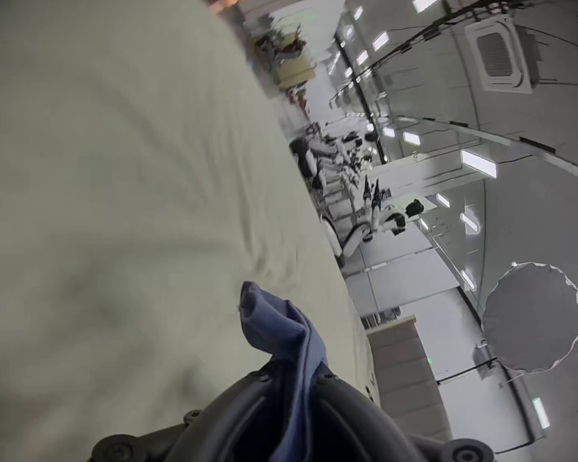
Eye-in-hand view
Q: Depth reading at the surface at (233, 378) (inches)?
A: 8.4 inches.
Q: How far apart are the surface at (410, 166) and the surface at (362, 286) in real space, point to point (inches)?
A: Estimated: 163.8 inches.
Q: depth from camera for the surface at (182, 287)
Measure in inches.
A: I'd say 8.0 inches.
